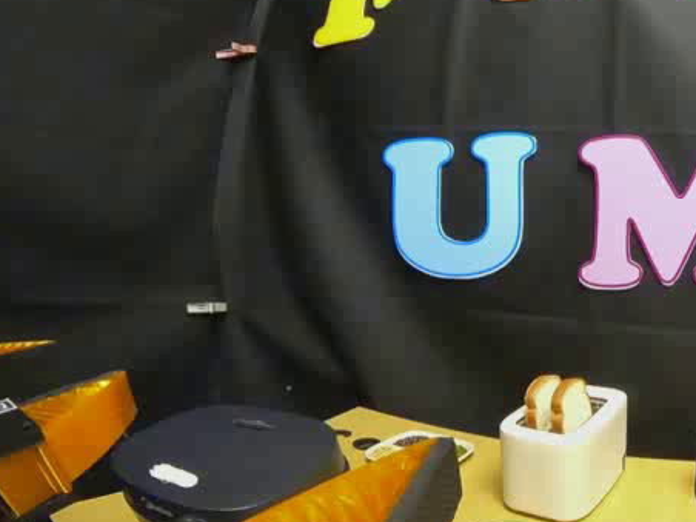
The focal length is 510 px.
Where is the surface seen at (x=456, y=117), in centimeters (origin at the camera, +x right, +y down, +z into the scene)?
(20.6, -32.7, 94.3)

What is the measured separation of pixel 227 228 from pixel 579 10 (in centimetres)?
91.1

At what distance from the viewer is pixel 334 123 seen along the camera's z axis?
3.654 ft

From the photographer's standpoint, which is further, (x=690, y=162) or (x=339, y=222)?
(x=339, y=222)

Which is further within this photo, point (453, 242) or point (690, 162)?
point (453, 242)

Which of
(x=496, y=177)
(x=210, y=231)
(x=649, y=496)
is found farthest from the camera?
(x=210, y=231)

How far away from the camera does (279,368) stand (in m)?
1.106

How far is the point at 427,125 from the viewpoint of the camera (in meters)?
0.978

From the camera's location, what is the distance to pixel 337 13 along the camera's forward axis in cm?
110.1

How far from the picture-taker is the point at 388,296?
3.341 feet

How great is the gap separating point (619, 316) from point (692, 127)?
16.22 inches

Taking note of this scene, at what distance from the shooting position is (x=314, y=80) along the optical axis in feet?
3.782

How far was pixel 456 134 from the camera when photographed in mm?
943

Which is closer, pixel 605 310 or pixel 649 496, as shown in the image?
pixel 649 496

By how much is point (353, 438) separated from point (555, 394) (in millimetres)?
439

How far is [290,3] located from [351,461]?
1.243 metres

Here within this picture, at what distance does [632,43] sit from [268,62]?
847mm

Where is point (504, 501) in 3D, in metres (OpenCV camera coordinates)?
(0.185, 0.402, 0.624)

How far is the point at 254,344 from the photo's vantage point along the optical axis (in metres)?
1.106

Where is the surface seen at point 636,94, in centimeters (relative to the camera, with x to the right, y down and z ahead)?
(49.5, -34.5, 72.3)

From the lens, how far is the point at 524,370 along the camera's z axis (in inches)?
34.37

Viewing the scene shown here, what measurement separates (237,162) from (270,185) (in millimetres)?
98

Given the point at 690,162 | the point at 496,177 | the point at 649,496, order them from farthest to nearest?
the point at 496,177
the point at 690,162
the point at 649,496
